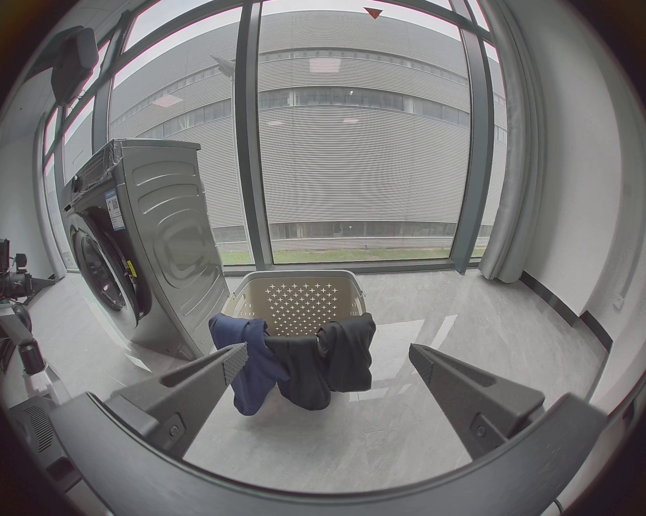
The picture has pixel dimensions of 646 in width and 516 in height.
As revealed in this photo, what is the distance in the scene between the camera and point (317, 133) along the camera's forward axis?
88.6 cm

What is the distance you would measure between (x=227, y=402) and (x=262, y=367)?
31.9cm

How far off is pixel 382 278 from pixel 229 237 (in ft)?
3.640

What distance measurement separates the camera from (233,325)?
1.156 ft

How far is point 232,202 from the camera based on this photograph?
103.4 cm

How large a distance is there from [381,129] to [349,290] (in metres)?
0.962

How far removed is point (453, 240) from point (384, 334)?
40.76 inches

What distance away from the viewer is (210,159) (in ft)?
2.929

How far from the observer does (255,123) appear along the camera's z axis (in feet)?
2.666

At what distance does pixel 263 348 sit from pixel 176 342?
0.465 metres

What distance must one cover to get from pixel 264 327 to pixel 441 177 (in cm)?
135.1

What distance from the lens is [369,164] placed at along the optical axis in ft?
3.207

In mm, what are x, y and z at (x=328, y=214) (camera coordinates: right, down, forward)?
(30, -282, 1118)

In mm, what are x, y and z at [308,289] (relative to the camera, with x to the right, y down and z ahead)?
(-53, 111, 616)

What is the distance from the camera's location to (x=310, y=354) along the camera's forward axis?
37.2cm

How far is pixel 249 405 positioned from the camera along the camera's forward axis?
36.6 centimetres

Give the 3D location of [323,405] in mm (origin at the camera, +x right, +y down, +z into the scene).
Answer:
(0, 446, 432)

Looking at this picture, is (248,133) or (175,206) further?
(248,133)

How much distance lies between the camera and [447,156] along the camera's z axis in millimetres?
937

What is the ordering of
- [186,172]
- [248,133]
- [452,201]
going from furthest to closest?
[452,201] > [248,133] > [186,172]

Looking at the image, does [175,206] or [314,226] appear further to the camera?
[314,226]

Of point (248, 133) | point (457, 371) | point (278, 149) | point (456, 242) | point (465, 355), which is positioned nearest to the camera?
point (457, 371)

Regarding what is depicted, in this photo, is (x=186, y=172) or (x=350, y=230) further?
(x=350, y=230)
